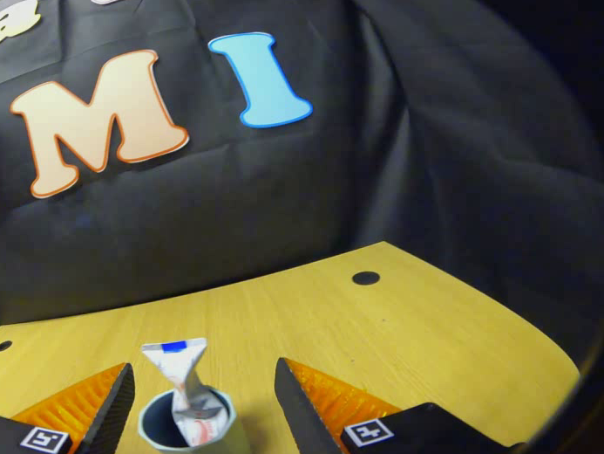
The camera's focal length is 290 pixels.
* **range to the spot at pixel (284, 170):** 0.609 meters.
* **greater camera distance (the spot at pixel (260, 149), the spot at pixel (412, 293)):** The spot at pixel (260, 149).
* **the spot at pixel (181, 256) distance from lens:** 0.552 meters.
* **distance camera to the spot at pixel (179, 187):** 0.524 meters.
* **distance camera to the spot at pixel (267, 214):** 0.612 meters.
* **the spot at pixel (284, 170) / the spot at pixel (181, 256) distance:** 0.311 meters.
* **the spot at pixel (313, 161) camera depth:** 0.636 meters.
